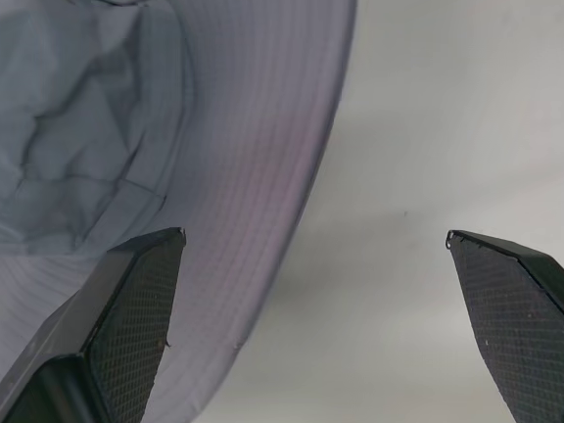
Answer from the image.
1. What's farther from the viewpoint: the spot at pixel (191, 89) or the spot at pixel (461, 279)?
spot at pixel (191, 89)
2. What's farther from the viewpoint: the spot at pixel (100, 305) or the spot at pixel (78, 245)?
spot at pixel (78, 245)
3. What's farther from the viewpoint: the spot at pixel (540, 372) or the spot at pixel (127, 201)?
spot at pixel (127, 201)
4. Range to the spot at pixel (142, 136), in cm? Round it. Digits only.
18
5. How much is the distance from the spot at pixel (78, 245) to the spot at pixel (127, 201), in cm? Round it. Digits only.
3
6. What distance is there between the spot at pixel (191, 89) and the spot at pixel (461, 279), in cm? Round it. Digits only.
14
